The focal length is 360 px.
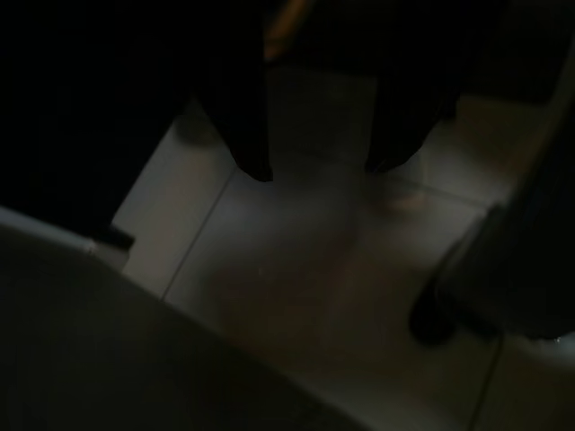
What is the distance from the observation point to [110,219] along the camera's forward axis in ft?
2.532

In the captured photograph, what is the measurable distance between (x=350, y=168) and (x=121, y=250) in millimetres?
484

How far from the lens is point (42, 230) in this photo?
608mm

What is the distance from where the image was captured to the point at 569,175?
0.144 meters

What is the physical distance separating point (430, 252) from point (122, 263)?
0.582 m

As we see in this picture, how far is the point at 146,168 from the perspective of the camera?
803 millimetres

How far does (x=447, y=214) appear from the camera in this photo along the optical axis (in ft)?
1.812

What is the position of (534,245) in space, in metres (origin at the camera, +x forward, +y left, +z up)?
(0.179, -0.126, -0.012)

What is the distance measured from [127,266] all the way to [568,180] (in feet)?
2.444

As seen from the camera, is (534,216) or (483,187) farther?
(483,187)

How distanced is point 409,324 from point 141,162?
0.641 m

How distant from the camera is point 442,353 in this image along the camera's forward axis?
49.6 centimetres

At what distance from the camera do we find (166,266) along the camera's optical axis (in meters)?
0.704

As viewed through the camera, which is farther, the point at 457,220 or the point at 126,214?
the point at 126,214

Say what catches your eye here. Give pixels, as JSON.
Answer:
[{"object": "pale tiled floor", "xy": [296, 270]}]

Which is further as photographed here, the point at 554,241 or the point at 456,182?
the point at 456,182

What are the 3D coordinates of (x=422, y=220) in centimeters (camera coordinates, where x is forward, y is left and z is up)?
(56.4, -21.7, 0.4)

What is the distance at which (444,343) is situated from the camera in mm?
499
